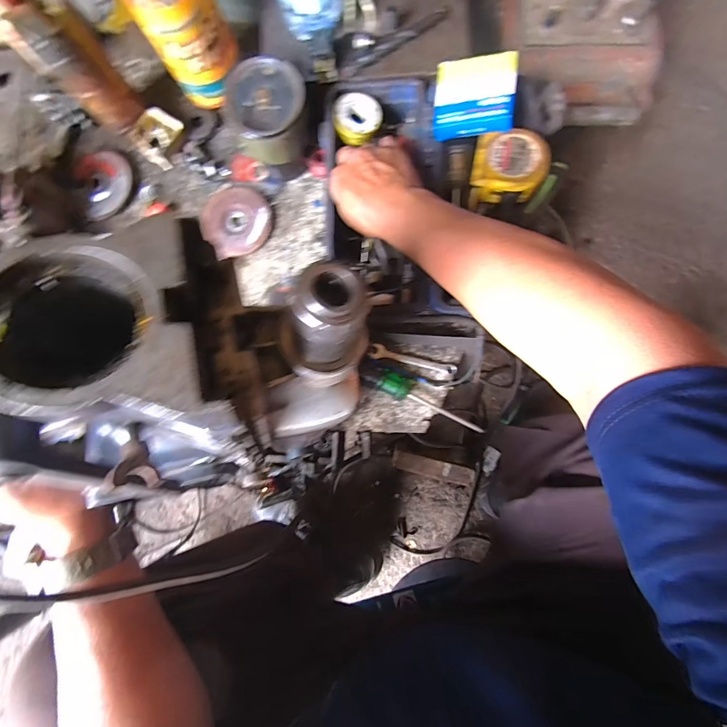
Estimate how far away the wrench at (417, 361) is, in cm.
48.5
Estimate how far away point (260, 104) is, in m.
0.400
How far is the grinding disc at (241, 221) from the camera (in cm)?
50.3
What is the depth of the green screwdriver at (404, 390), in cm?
46.7
